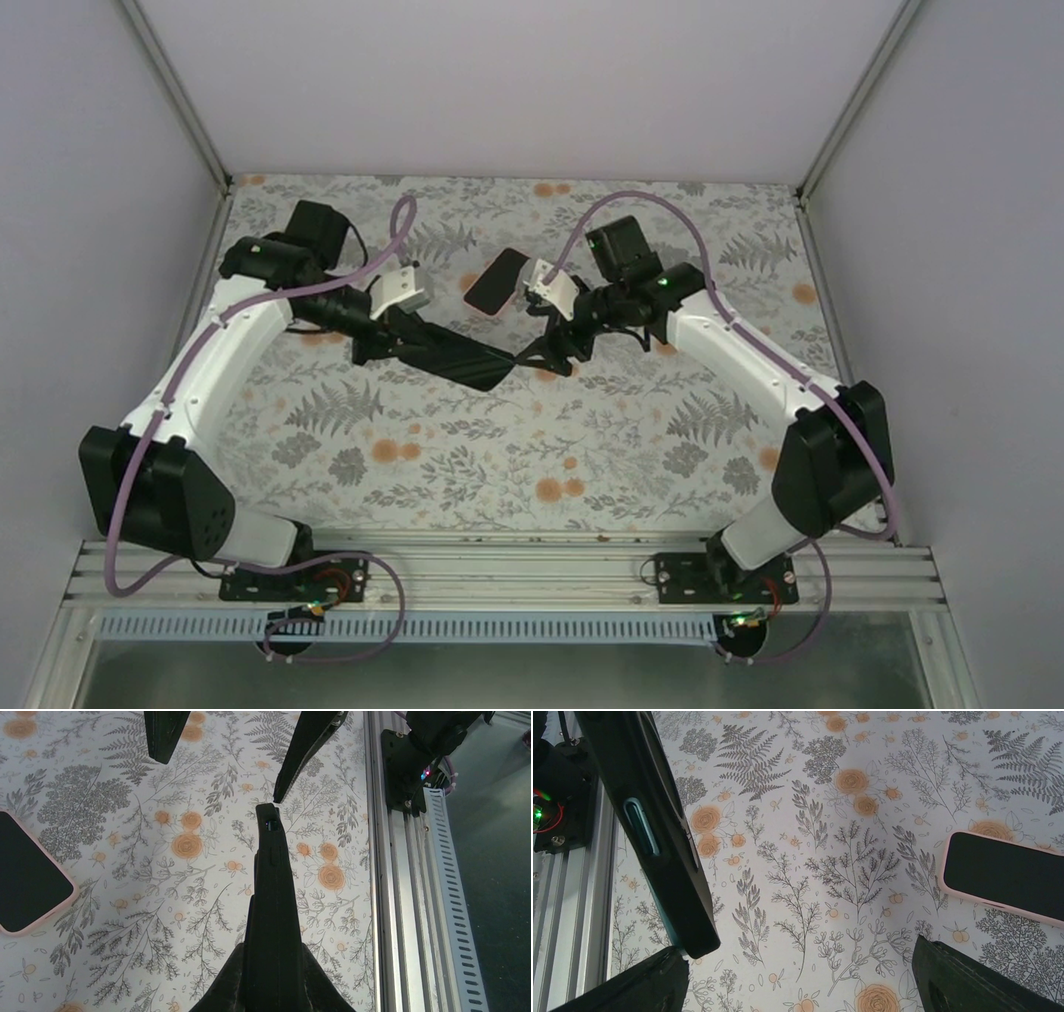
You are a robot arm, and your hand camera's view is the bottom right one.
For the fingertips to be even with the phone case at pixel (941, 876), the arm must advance 17.5 centimeters.
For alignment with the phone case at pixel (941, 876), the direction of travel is right.
